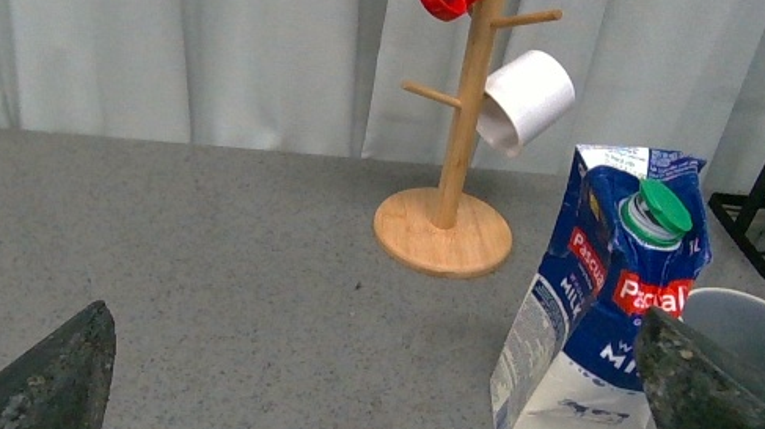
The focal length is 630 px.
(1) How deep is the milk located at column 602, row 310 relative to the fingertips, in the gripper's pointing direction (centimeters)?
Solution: 16.6 cm
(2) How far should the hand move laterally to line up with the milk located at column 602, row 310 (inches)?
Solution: 5.3 in right
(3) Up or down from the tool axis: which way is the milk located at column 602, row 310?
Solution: down
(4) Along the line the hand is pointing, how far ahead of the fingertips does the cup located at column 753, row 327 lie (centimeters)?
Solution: 23.3 cm
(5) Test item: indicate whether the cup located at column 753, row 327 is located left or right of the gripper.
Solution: right
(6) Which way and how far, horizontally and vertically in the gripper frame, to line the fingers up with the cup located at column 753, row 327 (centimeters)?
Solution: 27.8 cm right / 19.7 cm down
